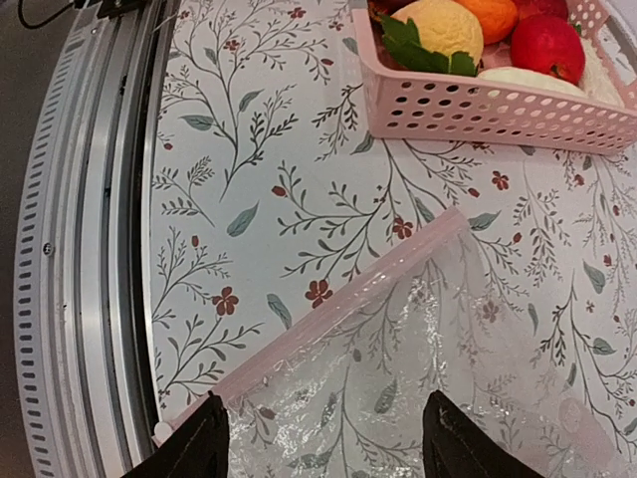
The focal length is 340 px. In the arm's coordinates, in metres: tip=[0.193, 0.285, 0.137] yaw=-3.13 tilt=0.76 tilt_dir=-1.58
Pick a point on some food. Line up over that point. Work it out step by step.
Food: at (544, 44)
Where the gripper would land: (321, 376)
Offset right in the image ≈ 0.196 m
Offset up in the image ≈ 0.238 m
Image right, in the arm's axes = (cos(yaw), sin(yaw)) = (cos(-3.13), sin(-3.13)) = (-1.000, -0.012)
Image up, in the arm's axes = (-sin(yaw), cos(yaw)) = (0.012, -1.000)
Move = offset right * image right + offset up * image up = 0.196 * (-1.000, -0.012) + 0.238 * (0.012, -1.000) = (-0.193, -0.240) m
New position = tip + move = (0.193, 0.285) + (-0.193, -0.240) = (0.000, 0.045) m
Distance to move = sqrt((-0.193)^2 + (-0.240)^2) = 0.308 m
Lined up already (within 0.02 m)? 0.308 >= 0.02, so no
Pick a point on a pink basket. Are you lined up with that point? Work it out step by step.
Pink basket: at (412, 105)
Where the gripper would land: (321, 376)
Offset right in the image ≈ 0.063 m
Offset up in the image ≈ 0.163 m
Image right, in the arm's axes = (cos(yaw), sin(yaw)) = (cos(-3.13), sin(-3.13)) = (-1.000, -0.012)
Image up, in the arm's axes = (-sin(yaw), cos(yaw)) = (0.012, -1.000)
Move = offset right * image right + offset up * image up = 0.063 * (-1.000, -0.012) + 0.163 * (0.012, -1.000) = (-0.061, -0.164) m
New position = tip + move = (0.193, 0.285) + (-0.061, -0.164) = (0.132, 0.121) m
Distance to move = sqrt((-0.061)^2 + (-0.164)^2) = 0.175 m
Lined up (within 0.02 m)? 0.175 >= 0.02, so no
